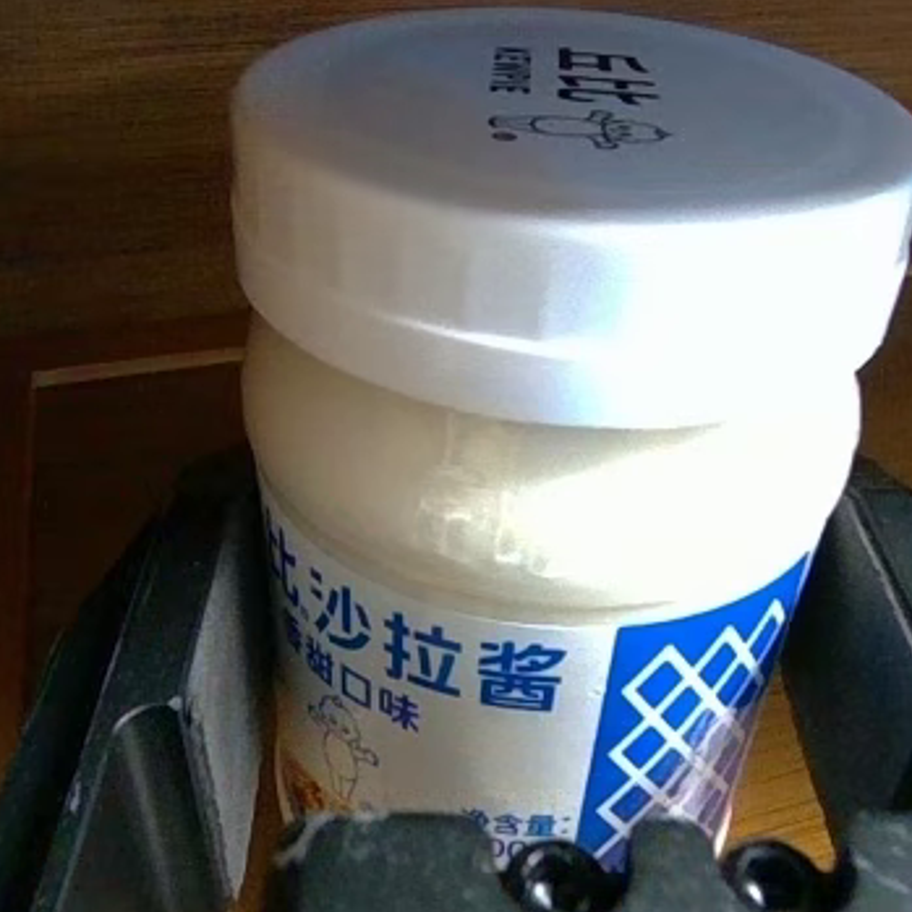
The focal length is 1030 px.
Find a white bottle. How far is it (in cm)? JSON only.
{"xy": [573, 262], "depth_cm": 5.7}
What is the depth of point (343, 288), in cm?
6.3
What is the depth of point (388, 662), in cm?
7.6
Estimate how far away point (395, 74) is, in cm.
7.9
